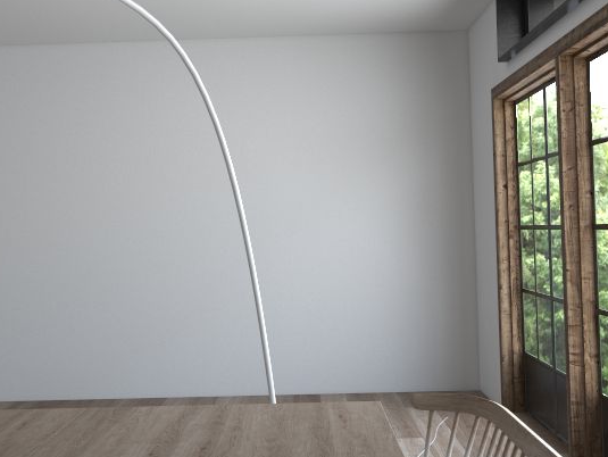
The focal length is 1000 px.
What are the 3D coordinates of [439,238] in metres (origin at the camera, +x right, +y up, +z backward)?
(1.07, -0.07, -7.98)

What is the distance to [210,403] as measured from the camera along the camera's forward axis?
25.2 feet

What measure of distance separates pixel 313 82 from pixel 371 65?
1.58ft

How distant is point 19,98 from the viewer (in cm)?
797

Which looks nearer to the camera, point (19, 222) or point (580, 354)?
point (580, 354)

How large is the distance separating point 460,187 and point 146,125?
2.55 metres

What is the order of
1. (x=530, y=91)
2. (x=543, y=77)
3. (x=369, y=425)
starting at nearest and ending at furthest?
(x=369, y=425), (x=543, y=77), (x=530, y=91)

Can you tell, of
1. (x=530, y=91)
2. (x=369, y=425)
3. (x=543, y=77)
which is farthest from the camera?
(x=530, y=91)

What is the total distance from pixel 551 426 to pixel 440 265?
1972mm

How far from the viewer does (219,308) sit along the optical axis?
26.1ft

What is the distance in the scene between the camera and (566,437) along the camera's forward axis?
595 cm

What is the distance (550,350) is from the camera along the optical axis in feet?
20.5

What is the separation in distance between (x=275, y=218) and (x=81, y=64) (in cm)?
200

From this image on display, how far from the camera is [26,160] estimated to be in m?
7.97

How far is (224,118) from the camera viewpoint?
7974 millimetres

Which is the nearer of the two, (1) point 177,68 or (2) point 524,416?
(2) point 524,416

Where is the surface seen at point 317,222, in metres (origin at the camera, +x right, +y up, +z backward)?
(0.11, 0.05, -7.98)

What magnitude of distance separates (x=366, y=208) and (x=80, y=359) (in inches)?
101

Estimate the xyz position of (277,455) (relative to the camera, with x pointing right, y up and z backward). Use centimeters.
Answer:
(-6, -56, -249)

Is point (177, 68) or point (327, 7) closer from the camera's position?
point (327, 7)

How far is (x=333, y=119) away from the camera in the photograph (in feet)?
26.2

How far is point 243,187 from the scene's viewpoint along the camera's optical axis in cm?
797

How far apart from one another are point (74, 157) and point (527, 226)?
3.59 metres
